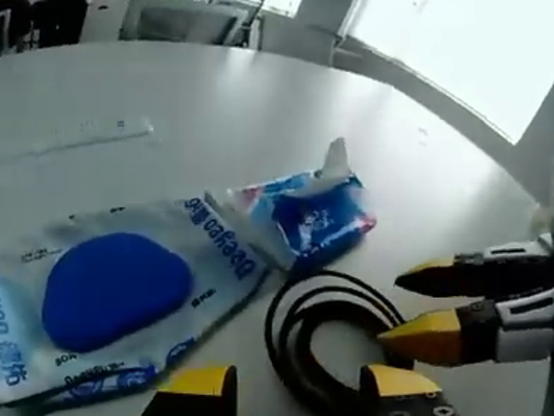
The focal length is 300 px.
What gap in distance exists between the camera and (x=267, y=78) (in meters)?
0.661

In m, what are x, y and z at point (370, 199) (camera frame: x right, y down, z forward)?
(0.120, -0.012, 0.375)

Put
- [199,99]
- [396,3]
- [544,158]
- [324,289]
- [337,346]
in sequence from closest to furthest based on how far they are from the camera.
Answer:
[337,346] → [324,289] → [199,99] → [544,158] → [396,3]

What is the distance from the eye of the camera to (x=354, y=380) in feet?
0.607

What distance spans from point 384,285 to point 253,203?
14.4cm

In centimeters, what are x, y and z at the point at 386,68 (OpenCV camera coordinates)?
(87.3, -117.4, 216.7)

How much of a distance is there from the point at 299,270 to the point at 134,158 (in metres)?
0.215

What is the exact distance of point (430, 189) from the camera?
468 millimetres

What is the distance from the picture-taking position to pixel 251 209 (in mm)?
254

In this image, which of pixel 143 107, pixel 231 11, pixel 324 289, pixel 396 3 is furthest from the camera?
pixel 396 3

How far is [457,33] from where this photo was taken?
5.344ft

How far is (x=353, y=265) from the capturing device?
0.274 meters

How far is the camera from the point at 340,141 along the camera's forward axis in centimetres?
28.4

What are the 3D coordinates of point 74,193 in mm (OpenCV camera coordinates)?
(-197, -17, 241)

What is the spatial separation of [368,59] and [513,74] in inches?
48.56

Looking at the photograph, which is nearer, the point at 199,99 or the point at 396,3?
the point at 199,99

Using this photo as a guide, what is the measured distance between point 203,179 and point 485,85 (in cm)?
214.9

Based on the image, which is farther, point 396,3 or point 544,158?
point 396,3

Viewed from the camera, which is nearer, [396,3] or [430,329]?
[430,329]

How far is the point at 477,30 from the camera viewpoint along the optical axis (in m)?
1.494

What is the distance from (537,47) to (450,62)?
708mm

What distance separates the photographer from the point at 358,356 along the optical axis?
0.201 m

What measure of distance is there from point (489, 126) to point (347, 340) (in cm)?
210.2
